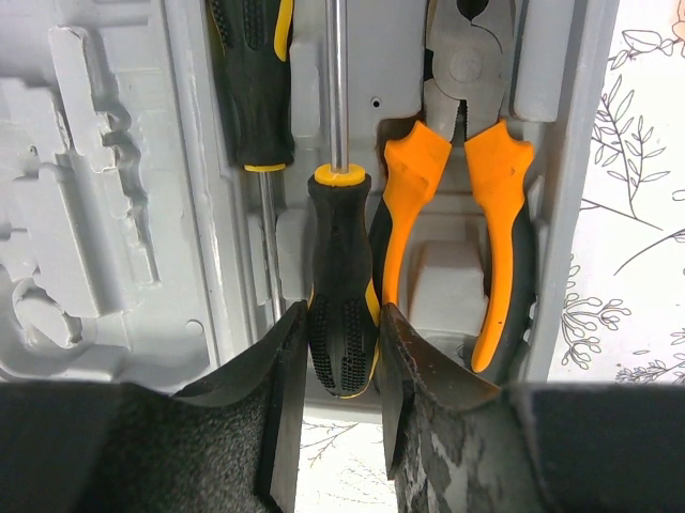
Input: Before grasping the black-and-yellow screwdriver at x=255, y=86, does the gripper need to go left? (yes/no)
Output: yes
Input: Looking at this frame, how far are the fingertips from the orange-handled pliers at x=476, y=182 (cm)?
Output: 6.3 cm
Input: Ignoring left-right and up-down, how far ahead of the fingers along the tool axis is the black-and-yellow screwdriver at x=255, y=86 (cm)?
Output: 4.4 cm
